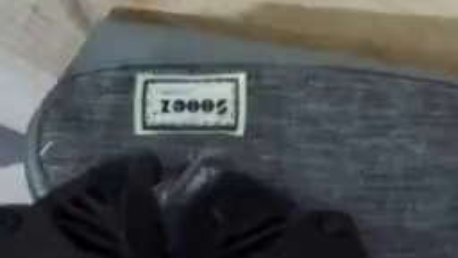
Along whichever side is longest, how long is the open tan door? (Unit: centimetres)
This image doesn't seem to have an open tan door in it.
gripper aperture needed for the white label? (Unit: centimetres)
Close to 2.0 centimeters.
